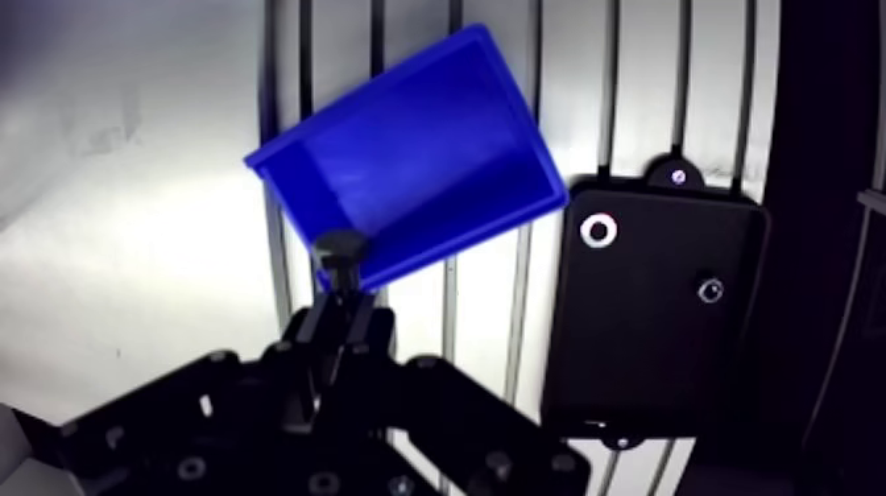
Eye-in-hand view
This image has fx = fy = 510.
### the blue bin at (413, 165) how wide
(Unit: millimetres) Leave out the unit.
101

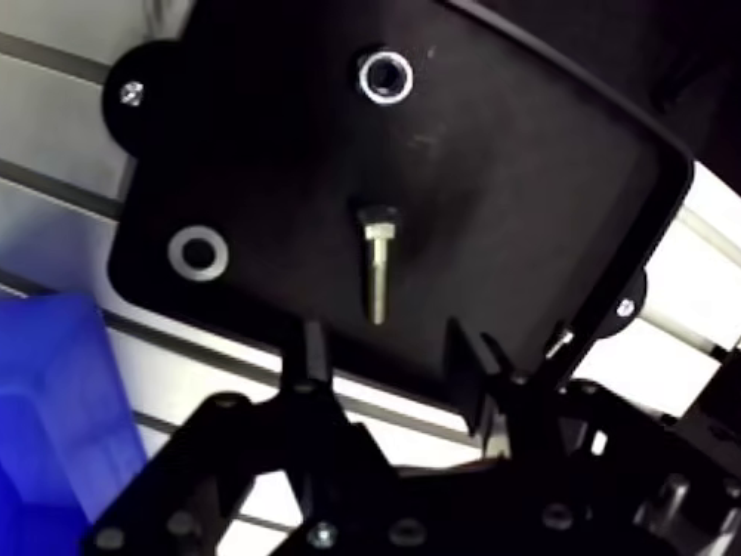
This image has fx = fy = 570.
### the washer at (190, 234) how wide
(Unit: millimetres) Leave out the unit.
24

